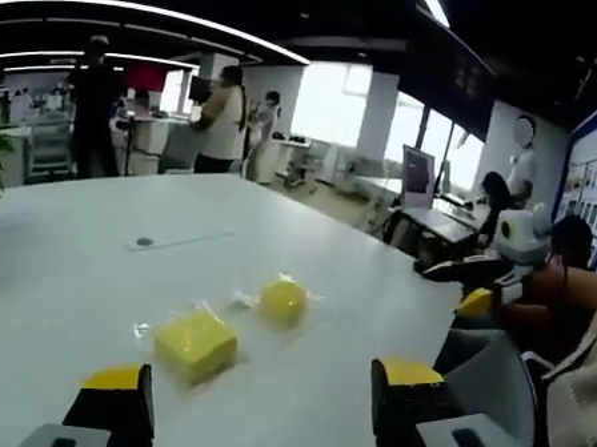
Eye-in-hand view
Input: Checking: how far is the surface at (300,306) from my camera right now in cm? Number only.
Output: 46.1
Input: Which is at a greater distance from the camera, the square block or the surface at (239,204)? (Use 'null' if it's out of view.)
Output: surface at (239,204)
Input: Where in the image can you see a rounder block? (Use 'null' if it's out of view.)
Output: (283,301)
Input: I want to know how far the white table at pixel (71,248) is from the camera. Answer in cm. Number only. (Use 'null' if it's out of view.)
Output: 45.5
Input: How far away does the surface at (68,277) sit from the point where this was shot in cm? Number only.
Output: 37.4
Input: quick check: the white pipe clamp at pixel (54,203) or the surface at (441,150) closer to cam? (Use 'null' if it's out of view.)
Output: null
